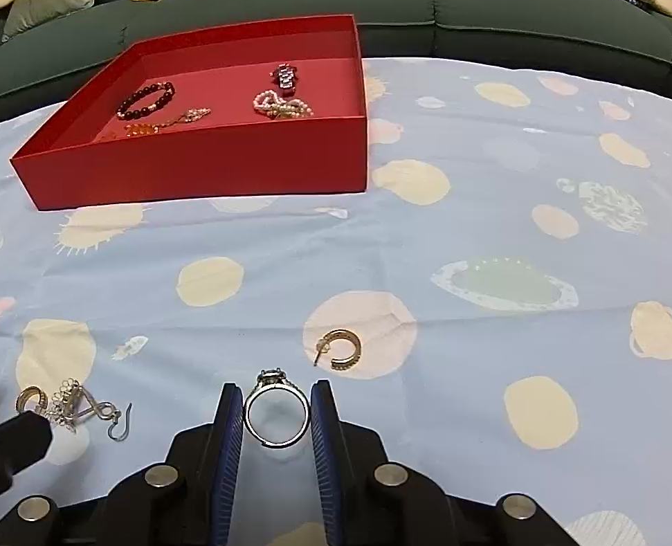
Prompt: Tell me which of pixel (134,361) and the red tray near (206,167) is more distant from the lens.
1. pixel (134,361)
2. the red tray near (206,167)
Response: 2

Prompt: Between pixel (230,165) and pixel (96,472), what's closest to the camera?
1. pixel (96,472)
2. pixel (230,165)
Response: 1

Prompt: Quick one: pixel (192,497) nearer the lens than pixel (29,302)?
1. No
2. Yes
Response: 2

